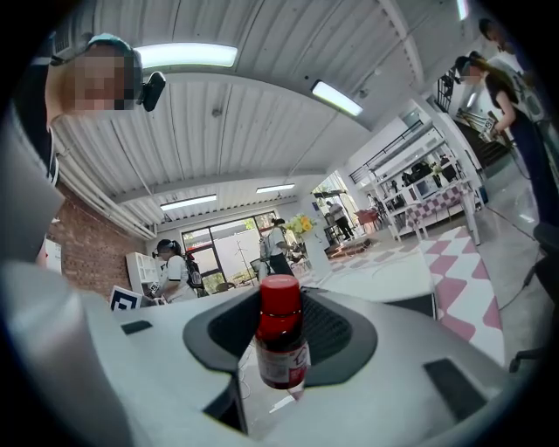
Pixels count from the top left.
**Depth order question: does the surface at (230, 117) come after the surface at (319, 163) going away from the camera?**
No

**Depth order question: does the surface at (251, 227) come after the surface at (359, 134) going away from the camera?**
Yes

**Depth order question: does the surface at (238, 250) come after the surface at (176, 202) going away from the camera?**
Yes

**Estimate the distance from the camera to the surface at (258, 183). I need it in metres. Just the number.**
3.80

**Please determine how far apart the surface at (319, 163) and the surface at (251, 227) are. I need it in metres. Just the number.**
3.19

